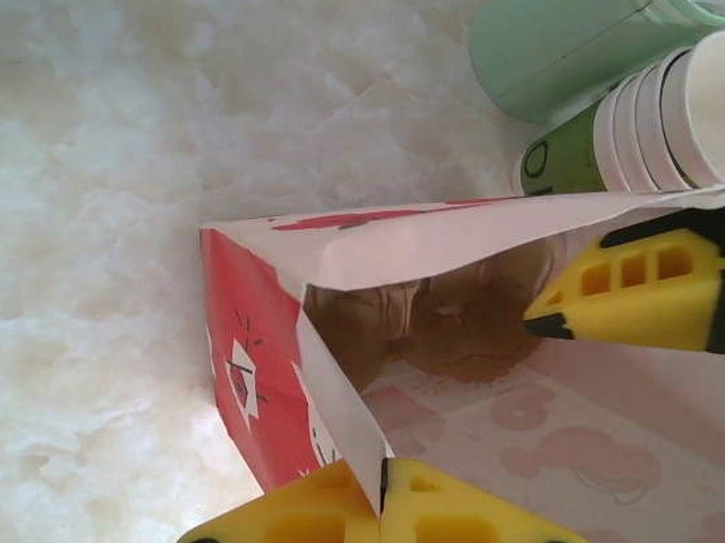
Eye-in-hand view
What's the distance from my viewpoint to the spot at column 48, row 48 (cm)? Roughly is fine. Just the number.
30

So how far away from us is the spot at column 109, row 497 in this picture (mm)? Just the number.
288

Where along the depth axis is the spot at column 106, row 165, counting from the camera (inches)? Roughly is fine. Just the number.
12

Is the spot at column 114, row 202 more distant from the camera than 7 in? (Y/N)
Y

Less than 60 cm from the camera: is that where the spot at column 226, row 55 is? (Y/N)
Y

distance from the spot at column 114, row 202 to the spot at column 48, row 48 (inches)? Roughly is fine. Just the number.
4

